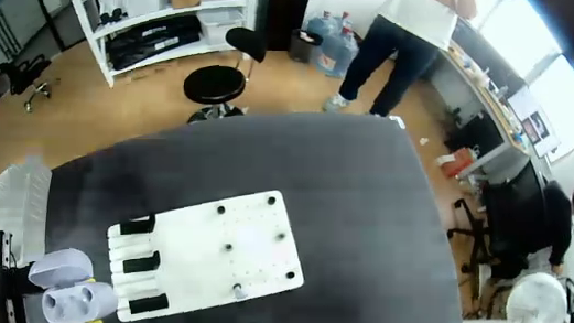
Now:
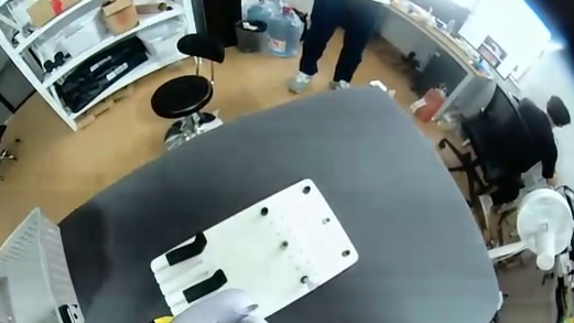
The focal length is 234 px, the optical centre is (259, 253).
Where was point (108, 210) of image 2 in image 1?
[94, 169]
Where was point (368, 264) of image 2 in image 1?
[313, 294]
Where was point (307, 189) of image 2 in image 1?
[272, 200]
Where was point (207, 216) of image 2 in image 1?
[170, 200]
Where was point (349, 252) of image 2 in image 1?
[294, 275]
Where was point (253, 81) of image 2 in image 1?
[291, 90]
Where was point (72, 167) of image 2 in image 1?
[96, 120]
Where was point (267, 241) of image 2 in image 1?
[212, 240]
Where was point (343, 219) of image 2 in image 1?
[299, 240]
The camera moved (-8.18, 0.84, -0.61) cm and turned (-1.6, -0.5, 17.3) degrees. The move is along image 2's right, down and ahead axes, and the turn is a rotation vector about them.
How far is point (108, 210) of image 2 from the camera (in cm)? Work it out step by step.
In image 1: (94, 169)
Lens distortion: too large to triangulate
Estimated depth ~ 36.7 cm
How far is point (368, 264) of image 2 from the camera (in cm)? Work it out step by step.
In image 1: (313, 294)
Lens distortion: too large to triangulate
Estimated depth ~ 36.0 cm
